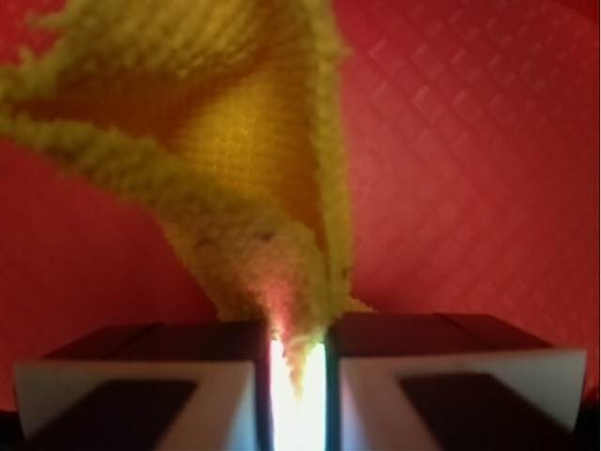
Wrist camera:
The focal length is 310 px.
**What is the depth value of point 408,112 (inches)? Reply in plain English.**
Measured from the camera, point 408,112 is 3.5 inches away.

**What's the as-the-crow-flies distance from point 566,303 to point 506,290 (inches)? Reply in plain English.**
Measured point to point, point 566,303 and point 506,290 are 1.1 inches apart.

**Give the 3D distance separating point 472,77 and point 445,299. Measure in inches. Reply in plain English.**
The Euclidean distance from point 472,77 to point 445,299 measures 2.7 inches.

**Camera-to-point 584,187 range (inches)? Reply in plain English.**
Looking through the camera, point 584,187 is about 3.8 inches away.

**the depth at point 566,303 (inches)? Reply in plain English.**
The depth of point 566,303 is 3.9 inches.

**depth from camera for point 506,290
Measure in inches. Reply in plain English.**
Along the camera's viewing axis, point 506,290 is 3.8 inches out.

